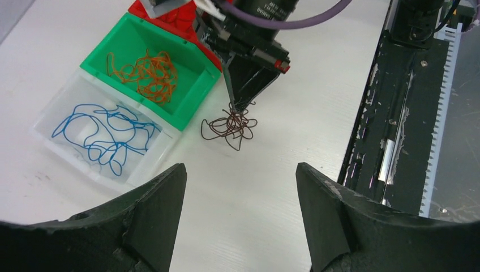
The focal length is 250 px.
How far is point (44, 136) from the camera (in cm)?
34.9
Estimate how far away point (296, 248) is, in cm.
35.6
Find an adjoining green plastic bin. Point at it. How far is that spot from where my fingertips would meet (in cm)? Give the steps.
Where the fingertips would meet: pixel (240, 167), depth: about 14.9 cm
Adjoining green plastic bin: pixel (134, 36), depth: about 42.4 cm
Forward = object depth - fingertip depth = 42.4 - 14.9 = 27.5 cm
Right of the fingertips: about -18.9 cm
Down from the fingertips: about -19.4 cm
Total distance = sqrt(forward^2 + right^2 + down^2) = sqrt(27.5^2 + (-18.9)^2 + (-19.4)^2) = 38.6 cm
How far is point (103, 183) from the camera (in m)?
0.332
